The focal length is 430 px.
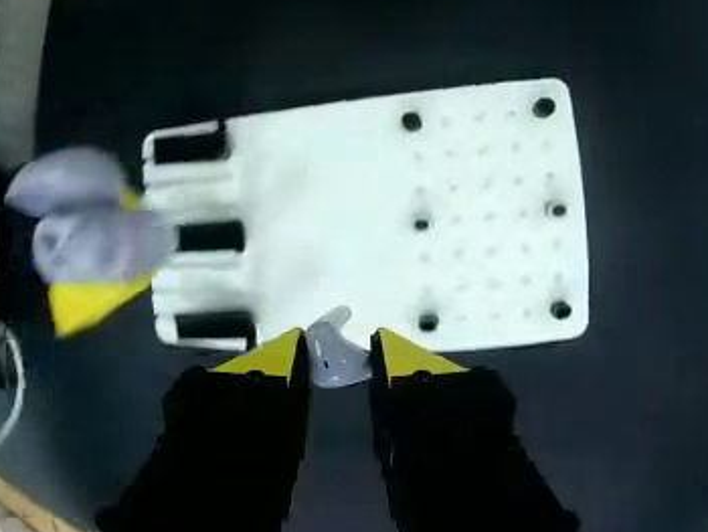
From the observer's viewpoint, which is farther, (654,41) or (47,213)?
(654,41)

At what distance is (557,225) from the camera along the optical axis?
233 millimetres

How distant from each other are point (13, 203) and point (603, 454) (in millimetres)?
359

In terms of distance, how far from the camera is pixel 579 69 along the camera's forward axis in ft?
0.725

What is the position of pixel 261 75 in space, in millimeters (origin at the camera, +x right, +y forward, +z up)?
(-64, 268, 128)

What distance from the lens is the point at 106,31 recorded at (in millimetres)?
297

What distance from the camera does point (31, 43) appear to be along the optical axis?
0.991 feet

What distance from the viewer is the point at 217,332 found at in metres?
0.268

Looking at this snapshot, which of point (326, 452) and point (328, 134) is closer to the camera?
point (328, 134)

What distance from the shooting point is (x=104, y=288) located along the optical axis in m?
0.129

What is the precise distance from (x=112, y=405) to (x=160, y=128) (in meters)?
0.250

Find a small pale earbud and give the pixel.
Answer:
[332,352]

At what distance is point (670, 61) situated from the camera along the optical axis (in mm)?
204

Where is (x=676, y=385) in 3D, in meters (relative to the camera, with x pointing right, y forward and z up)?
(0.224, 0.232, -0.098)

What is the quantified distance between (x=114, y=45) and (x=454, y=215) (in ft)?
1.039

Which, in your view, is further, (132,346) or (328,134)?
(132,346)

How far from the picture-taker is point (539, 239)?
236mm
